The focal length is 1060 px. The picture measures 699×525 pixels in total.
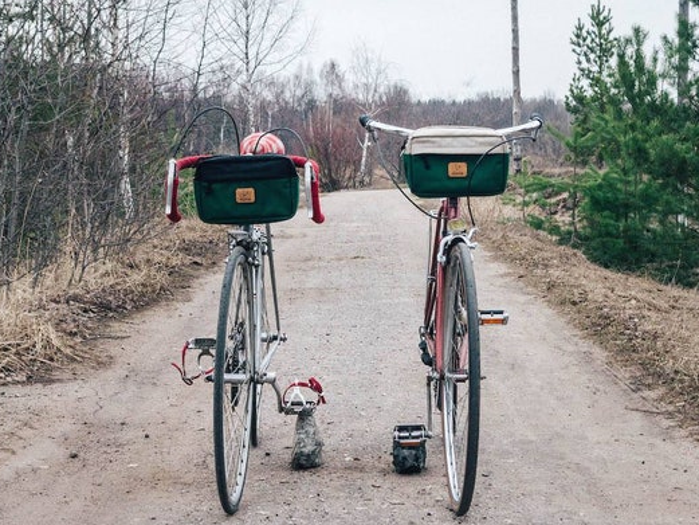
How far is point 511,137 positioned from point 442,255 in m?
0.61

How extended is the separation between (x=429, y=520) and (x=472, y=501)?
35cm

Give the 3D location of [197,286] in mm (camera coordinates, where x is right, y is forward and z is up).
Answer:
(-1631, 11416, -260)

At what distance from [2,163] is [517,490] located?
596 centimetres

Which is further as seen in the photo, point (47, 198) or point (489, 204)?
point (489, 204)

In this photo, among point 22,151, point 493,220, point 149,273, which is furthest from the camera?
point 493,220

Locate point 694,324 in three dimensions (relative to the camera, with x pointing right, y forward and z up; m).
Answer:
(2.92, 8.98, -0.52)

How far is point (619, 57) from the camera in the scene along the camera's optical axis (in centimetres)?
1314

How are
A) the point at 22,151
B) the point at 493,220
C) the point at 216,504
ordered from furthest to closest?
the point at 493,220
the point at 22,151
the point at 216,504

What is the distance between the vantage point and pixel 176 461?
5.36 m

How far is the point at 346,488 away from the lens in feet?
15.9

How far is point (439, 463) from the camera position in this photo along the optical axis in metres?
5.21

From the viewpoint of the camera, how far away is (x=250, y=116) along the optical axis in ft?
72.1

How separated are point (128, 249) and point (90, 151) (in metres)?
1.53

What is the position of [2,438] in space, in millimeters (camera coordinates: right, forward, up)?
(-1852, 5655, -937)

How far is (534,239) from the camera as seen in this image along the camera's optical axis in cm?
1522

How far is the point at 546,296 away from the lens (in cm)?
1035

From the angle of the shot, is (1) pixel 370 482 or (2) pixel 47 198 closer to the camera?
(1) pixel 370 482

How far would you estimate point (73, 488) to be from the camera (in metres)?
4.93

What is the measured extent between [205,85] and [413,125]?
171 feet

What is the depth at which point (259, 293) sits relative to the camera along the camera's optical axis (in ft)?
16.6

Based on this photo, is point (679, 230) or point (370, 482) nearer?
point (370, 482)

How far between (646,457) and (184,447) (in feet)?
7.87
